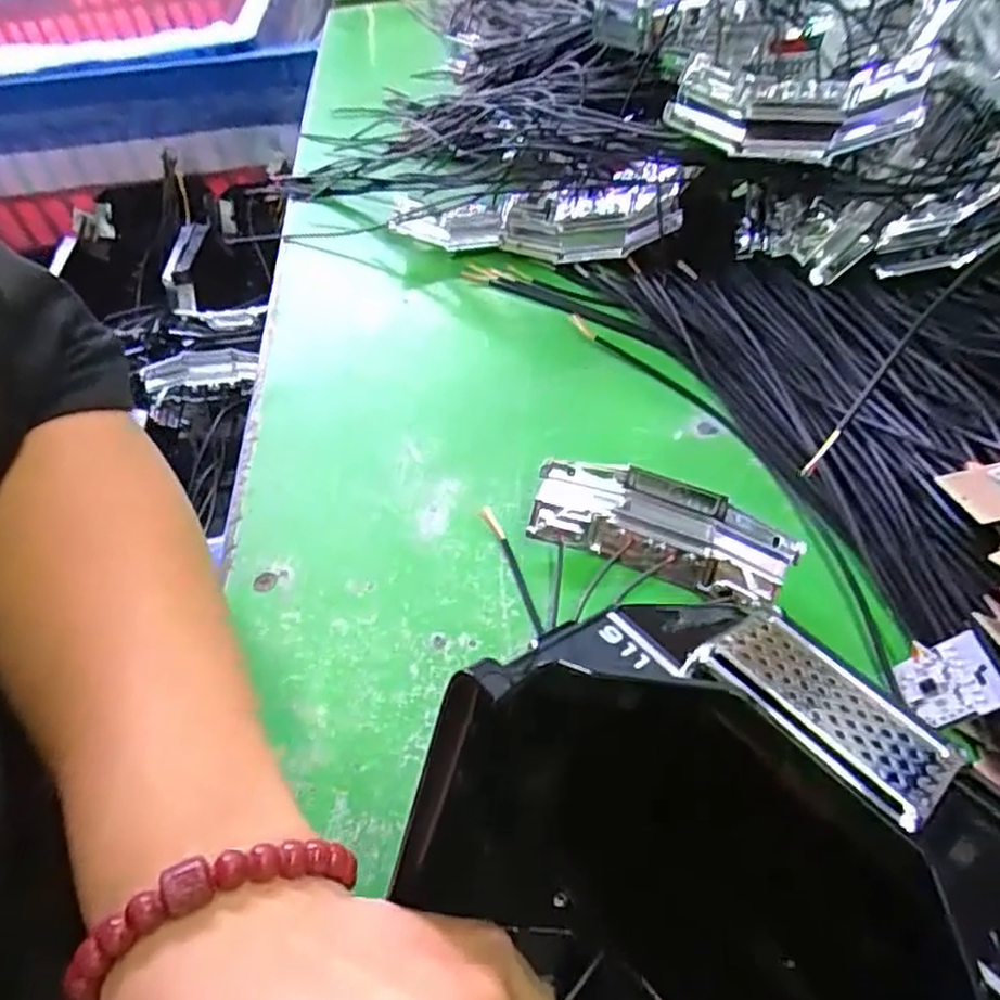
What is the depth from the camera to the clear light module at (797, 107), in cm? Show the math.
Edge pixels: (664, 108), (925, 107)
Real size across the line of sight ≈ 10.8 cm
Size in pixels = √((925 - 664)² + (108 - 107)²) = 261 px
Focal length ≈ 760 px
Distance = focal length · real size / size in pixels = 760 · 10.8 / 261 = 31.4 cm
